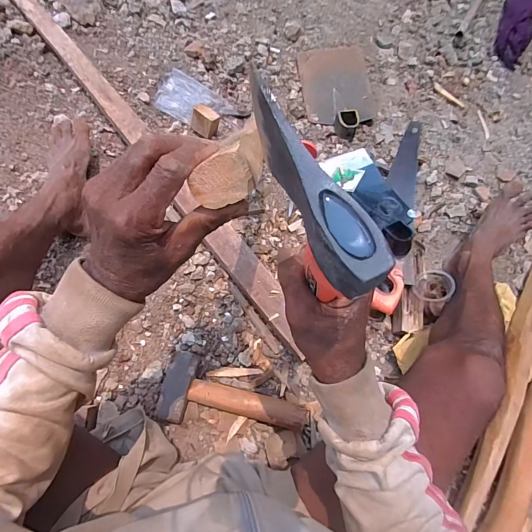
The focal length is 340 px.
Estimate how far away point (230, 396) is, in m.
0.55
